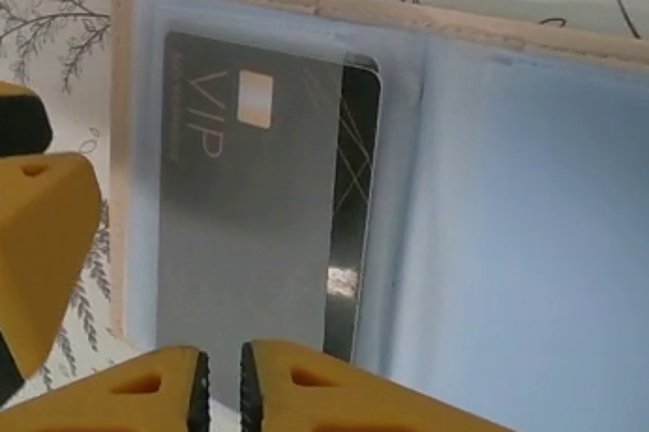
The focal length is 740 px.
how far left-right is the dark VIP card at 267,177 relative to the hand
No need to be exact.
1 cm to the right

Ignoring left-right and up-down, how far ahead of the fingers along the approach axis is the dark VIP card at 267,177? No need to be exact.
8 cm

